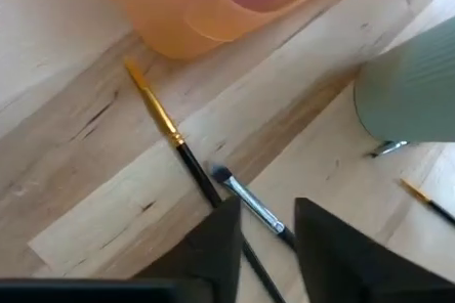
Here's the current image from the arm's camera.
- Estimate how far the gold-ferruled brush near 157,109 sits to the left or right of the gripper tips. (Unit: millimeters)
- left: 45 mm
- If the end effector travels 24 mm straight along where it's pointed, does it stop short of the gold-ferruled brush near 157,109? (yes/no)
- yes
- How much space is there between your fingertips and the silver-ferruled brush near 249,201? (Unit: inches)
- approximately 2.3 in
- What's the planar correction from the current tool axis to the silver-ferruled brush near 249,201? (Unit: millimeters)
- left: 3 mm, down: 22 mm
